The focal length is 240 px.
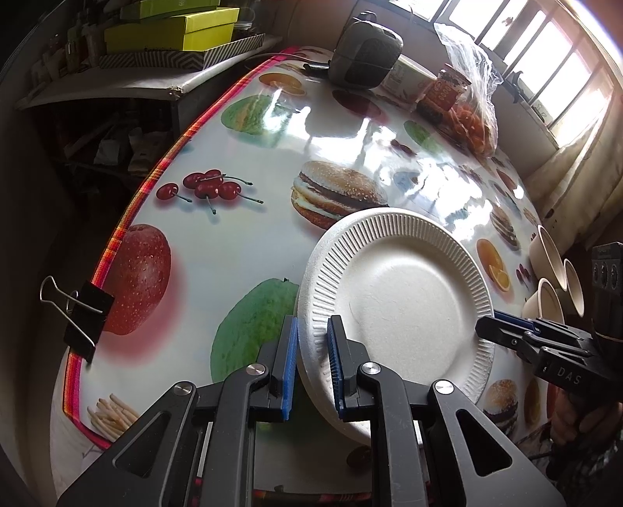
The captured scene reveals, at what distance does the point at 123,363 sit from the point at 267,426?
9.8cm

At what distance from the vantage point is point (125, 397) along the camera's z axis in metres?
0.10

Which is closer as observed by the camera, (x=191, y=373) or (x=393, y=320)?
(x=191, y=373)

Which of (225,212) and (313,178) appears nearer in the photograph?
(225,212)

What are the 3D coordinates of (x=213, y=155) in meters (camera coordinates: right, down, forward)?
(-0.085, -0.095, 0.186)

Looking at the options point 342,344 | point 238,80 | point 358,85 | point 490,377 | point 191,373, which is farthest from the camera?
point 358,85

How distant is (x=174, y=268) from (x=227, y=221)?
0.05 meters

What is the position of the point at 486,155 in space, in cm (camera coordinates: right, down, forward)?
(41.2, -24.9, 40.4)

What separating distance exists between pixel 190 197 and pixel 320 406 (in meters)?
0.17

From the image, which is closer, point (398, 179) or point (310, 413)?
point (310, 413)

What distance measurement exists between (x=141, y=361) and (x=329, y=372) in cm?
11.3

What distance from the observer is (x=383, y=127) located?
29.5 cm

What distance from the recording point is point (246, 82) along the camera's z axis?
0.26 metres

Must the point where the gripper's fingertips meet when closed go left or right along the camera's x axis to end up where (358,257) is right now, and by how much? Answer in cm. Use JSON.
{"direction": "right", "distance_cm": 3.2}

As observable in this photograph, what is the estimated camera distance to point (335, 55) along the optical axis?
0.900 feet

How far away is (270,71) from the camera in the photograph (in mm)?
288

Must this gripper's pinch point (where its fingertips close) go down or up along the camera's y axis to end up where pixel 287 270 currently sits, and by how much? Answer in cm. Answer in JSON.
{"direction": "up", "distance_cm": 2.9}

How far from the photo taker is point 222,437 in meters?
0.05

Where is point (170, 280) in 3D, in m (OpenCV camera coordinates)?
(-0.090, 0.012, 0.136)

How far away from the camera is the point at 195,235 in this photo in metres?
0.15

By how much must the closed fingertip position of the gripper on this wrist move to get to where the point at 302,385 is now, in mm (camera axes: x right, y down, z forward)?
(-4, 41, 3)

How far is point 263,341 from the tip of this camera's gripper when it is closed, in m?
0.03

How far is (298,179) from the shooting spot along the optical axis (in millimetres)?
200

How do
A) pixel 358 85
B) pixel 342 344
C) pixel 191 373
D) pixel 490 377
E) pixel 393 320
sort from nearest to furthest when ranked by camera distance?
1. pixel 342 344
2. pixel 191 373
3. pixel 393 320
4. pixel 490 377
5. pixel 358 85

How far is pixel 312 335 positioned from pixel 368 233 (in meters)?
0.08

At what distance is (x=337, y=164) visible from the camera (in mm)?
225

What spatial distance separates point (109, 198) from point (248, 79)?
0.76 meters
